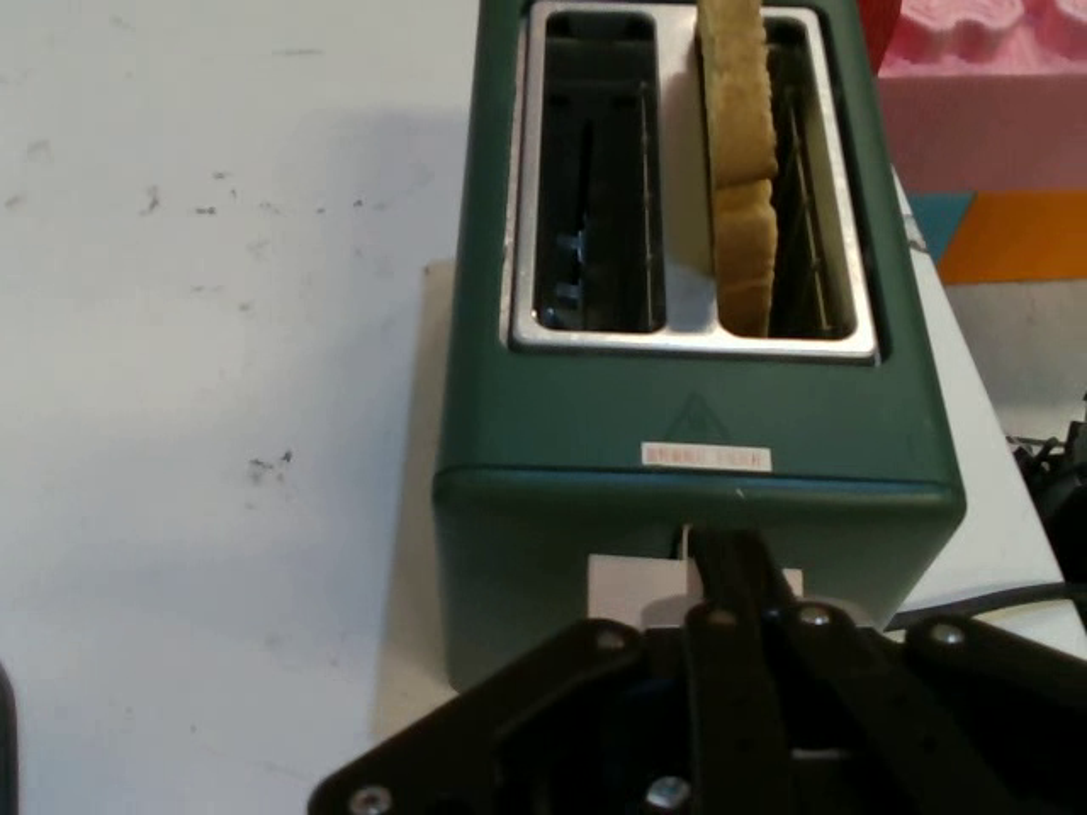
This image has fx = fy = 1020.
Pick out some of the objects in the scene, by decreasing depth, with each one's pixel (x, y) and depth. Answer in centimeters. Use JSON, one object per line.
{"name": "orange box", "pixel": [1031, 235], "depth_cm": 111.7}
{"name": "pink foam block", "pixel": [984, 95], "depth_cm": 94.5}
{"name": "bread slice", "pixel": [744, 218], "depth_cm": 25.9}
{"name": "green toaster", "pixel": [598, 399], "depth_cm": 24.7}
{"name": "bread slice", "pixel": [734, 51], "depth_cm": 24.6}

